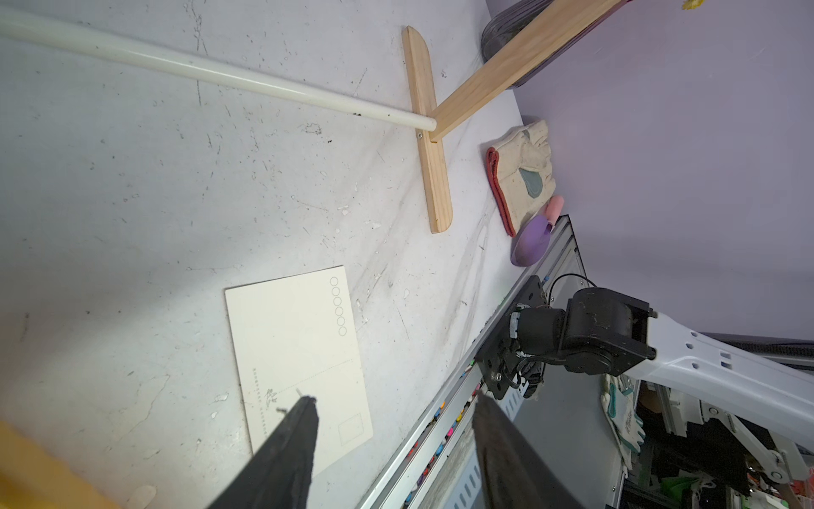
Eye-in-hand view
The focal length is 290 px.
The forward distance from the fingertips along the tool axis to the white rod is 6 inches.
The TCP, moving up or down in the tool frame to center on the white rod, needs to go 4 inches up.
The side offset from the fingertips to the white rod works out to 6 inches left.
